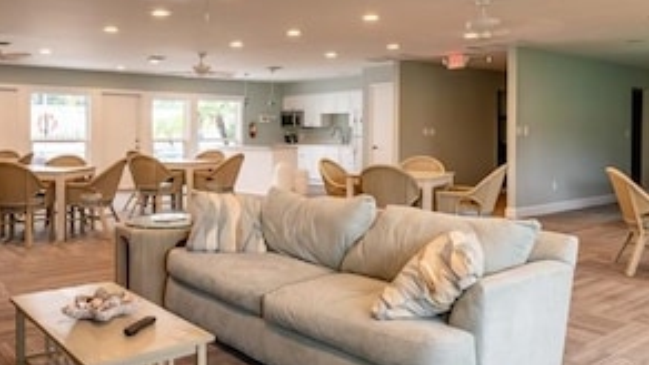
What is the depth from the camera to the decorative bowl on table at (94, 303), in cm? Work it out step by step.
Edges: (63, 306), (133, 306)
True size parallel to the image plane ~ 30.0 cm
Apparent size = 133 - 63 = 70 px
Focal length ~ 620 px
Depth = focal length * true size / apparent size = 620 * 30.0 / 70 = 265.7 cm
